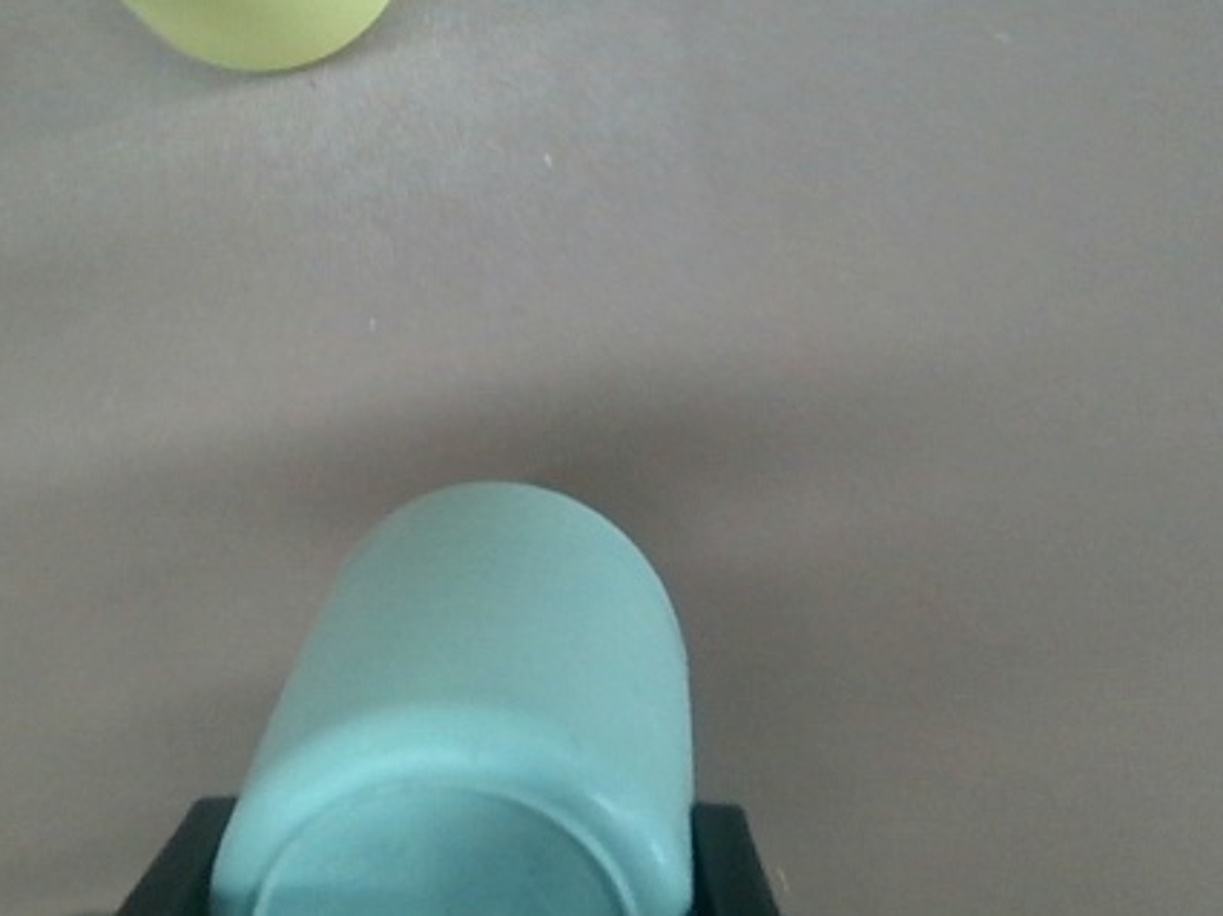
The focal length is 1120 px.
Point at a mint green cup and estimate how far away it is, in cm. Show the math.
Pixel: (449, 885)
Endpoints: (236, 809), (687, 809)
Apparent size = 687 − 236 = 451 px
True size ≈ 5.2 cm
Distance from the camera = focal length × true size / apparent size = 1120 × 5.2 / 451 = 12.9 cm
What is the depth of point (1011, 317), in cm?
27.1
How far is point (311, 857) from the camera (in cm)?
12.2
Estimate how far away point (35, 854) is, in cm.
29.5
